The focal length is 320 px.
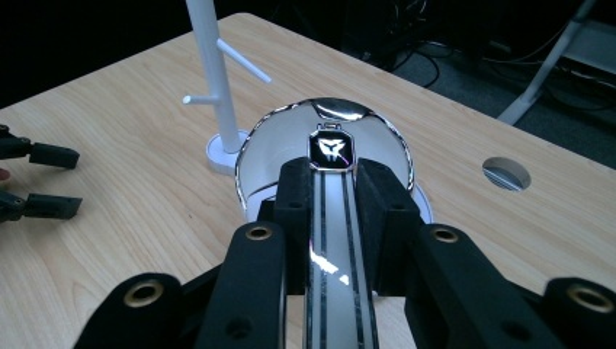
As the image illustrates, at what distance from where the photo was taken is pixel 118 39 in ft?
2.318

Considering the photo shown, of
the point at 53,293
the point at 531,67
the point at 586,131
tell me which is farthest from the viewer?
the point at 531,67

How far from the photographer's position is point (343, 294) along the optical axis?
79mm

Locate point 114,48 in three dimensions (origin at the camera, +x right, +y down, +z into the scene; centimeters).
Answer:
(-43.8, -28.4, 70.9)

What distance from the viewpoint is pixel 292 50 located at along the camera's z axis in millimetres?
526

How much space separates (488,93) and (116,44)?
1.531 metres

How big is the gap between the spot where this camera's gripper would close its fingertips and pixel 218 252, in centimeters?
20.7

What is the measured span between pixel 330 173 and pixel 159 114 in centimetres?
37.6

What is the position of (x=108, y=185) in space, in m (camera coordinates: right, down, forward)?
(-0.216, 0.012, 0.340)

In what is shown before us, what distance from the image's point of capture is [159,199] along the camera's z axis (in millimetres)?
327

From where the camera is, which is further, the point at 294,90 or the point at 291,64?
the point at 291,64

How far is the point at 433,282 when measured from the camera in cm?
6.3

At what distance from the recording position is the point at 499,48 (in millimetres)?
1696

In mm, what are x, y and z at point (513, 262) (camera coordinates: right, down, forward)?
(183, 78, 278)

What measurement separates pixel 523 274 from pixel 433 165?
136 millimetres

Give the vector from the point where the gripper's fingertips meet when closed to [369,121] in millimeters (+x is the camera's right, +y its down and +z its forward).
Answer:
(37, -46, 122)

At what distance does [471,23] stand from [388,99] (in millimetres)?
1249

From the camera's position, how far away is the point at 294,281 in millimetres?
82

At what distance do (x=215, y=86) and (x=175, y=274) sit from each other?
0.560 ft

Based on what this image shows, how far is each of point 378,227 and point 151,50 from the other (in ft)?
1.888

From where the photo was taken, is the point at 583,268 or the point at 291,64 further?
the point at 291,64

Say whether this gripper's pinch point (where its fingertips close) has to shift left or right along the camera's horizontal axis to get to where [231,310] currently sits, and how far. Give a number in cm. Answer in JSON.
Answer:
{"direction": "left", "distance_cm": 2.1}

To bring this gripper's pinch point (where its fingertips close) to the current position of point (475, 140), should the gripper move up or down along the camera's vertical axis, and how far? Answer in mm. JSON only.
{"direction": "up", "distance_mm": 48}

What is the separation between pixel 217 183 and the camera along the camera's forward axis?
340mm

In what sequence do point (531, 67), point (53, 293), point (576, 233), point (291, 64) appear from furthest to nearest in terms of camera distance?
point (531, 67), point (291, 64), point (576, 233), point (53, 293)

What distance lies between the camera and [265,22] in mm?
592

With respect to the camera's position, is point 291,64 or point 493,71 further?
point 493,71
